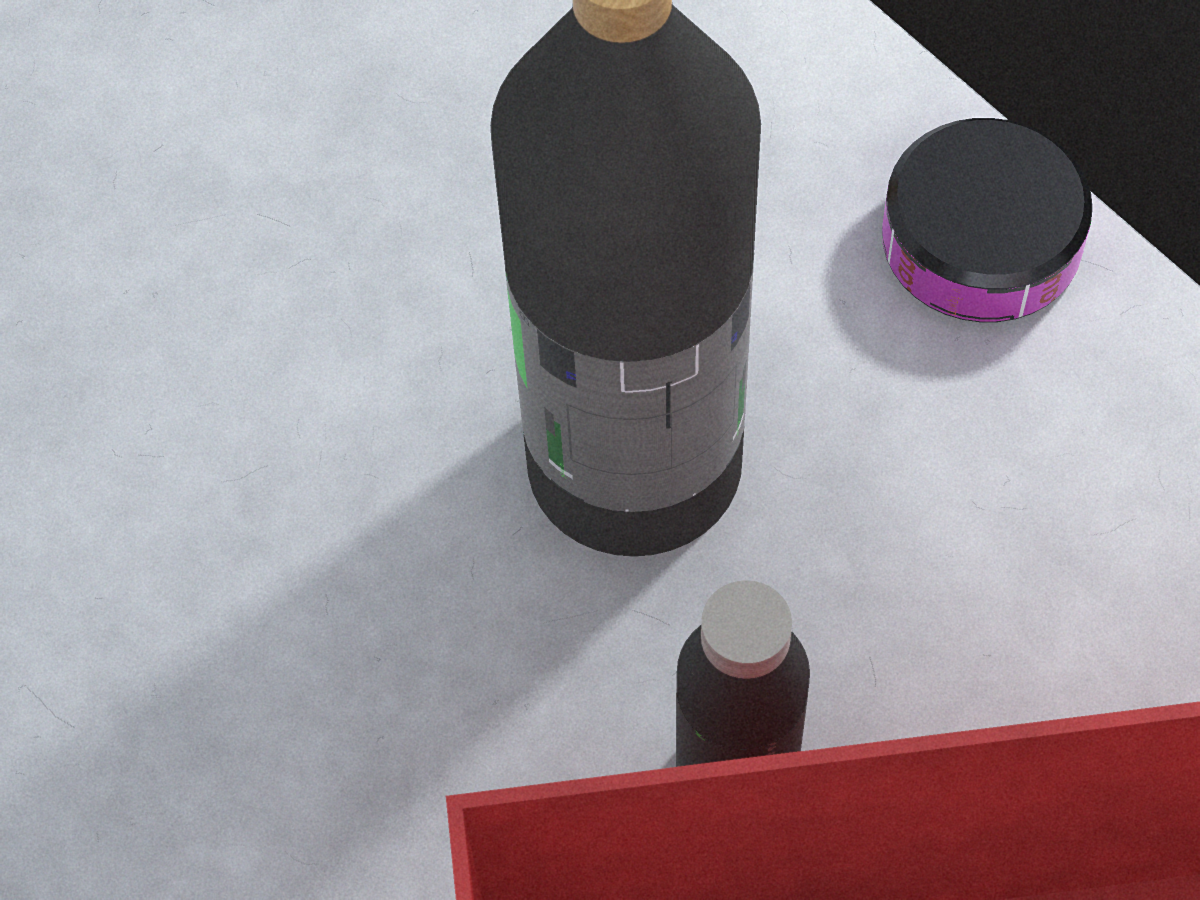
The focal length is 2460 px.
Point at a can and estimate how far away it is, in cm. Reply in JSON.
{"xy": [986, 219], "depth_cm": 101.1}
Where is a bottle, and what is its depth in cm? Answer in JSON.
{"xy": [741, 679], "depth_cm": 82.3}
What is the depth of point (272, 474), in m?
1.003
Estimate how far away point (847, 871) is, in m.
0.856
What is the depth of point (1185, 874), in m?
0.909
